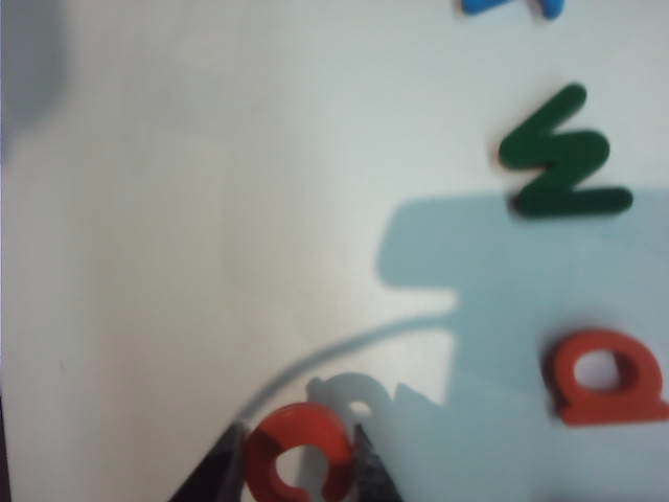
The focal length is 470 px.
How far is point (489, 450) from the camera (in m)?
0.119
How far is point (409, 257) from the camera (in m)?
0.128
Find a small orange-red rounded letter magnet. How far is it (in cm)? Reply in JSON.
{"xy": [635, 402], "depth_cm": 10.8}
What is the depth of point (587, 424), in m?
0.110
